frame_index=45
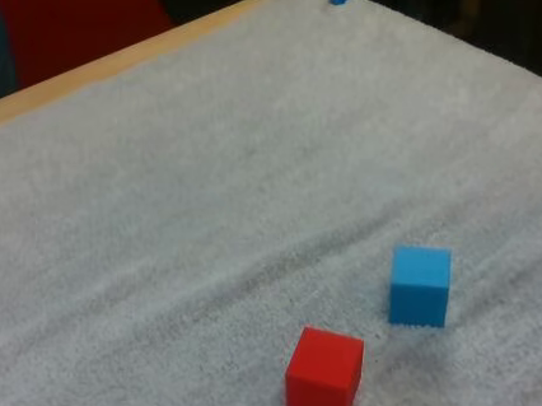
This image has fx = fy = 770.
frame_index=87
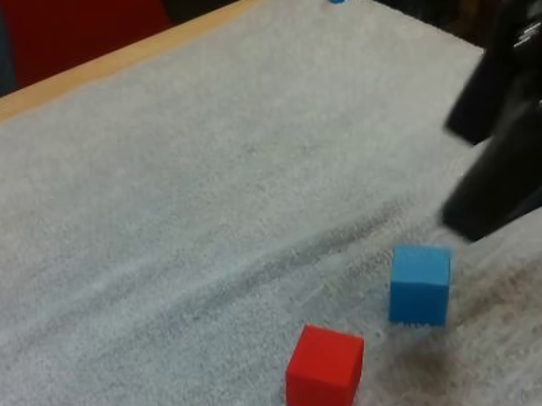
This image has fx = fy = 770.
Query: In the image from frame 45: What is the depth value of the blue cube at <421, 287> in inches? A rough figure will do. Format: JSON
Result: {"estimate_in": 20}
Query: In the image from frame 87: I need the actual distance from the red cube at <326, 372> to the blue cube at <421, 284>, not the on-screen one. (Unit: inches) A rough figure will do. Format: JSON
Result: {"estimate_in": 4}
